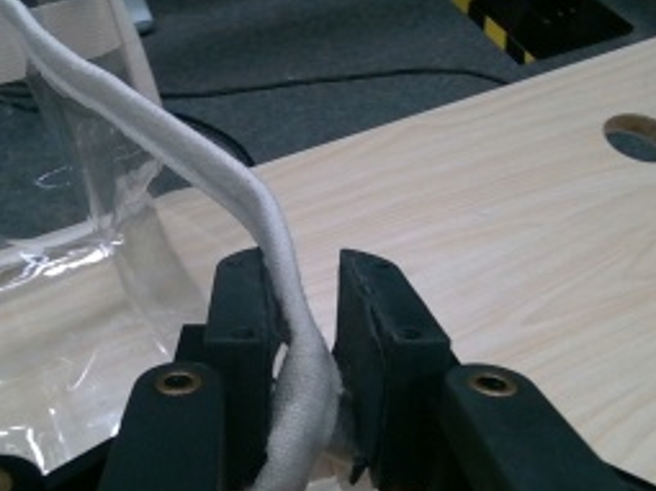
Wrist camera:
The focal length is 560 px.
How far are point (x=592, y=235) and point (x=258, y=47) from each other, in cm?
About 131.4cm
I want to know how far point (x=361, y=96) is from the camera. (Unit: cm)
About 142.1cm
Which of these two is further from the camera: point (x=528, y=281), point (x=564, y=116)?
Point (x=564, y=116)
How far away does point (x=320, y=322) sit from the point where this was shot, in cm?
About 31.4cm
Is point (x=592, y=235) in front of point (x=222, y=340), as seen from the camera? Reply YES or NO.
NO
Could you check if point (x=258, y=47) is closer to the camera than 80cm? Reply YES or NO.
NO
